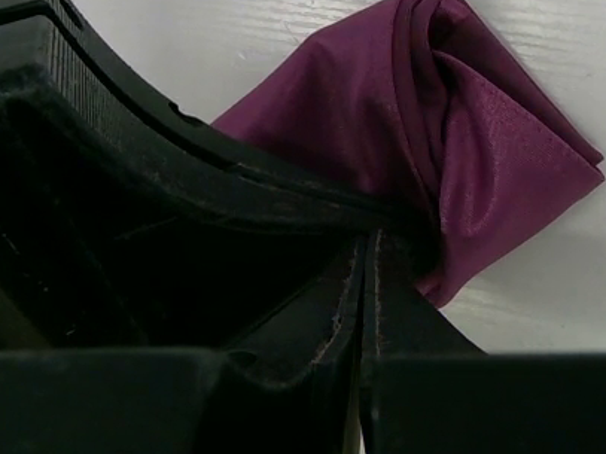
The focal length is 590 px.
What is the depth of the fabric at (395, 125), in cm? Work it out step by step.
Actual size: about 8.1 cm
Edge pixels: (313, 34), (508, 252)
Size in pixels = sqrt((508 - 313)^2 + (252 - 34)^2) = 292 px
Depth = focal length * actual size / size in pixels = 590 * 8.1 / 292 = 16.4 cm
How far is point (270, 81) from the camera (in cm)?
17.7
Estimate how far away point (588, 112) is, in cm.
16.4
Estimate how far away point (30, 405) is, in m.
0.032
